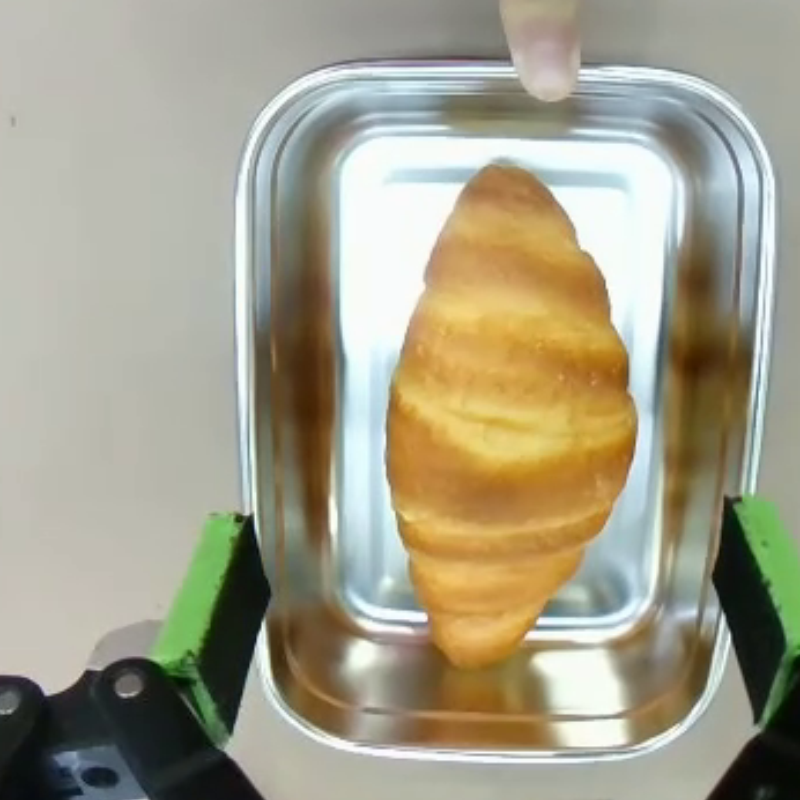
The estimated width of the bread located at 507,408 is 2.6 in.
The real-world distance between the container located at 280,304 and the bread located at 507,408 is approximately 2.6 in.
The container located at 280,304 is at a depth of 8.6 in.
